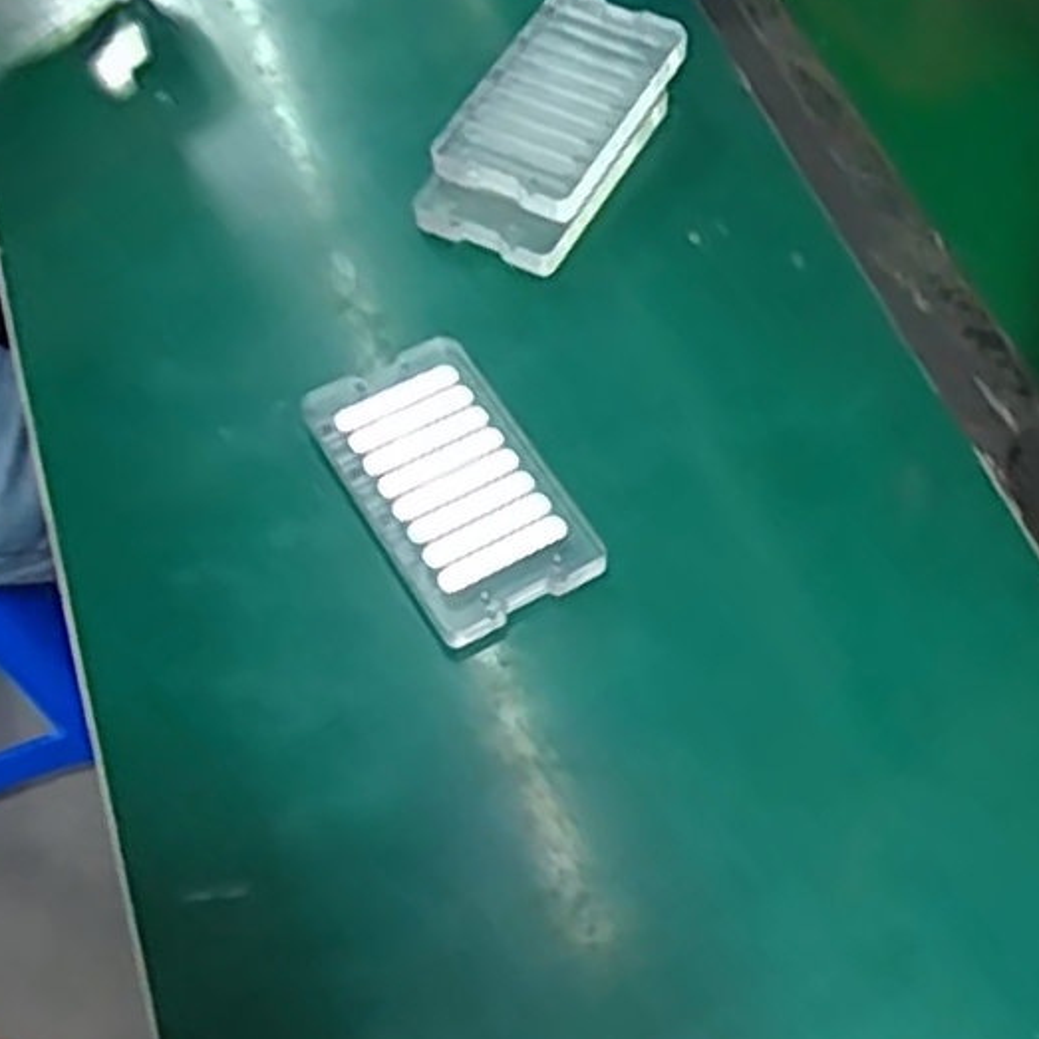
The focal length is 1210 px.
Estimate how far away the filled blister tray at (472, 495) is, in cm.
45.6
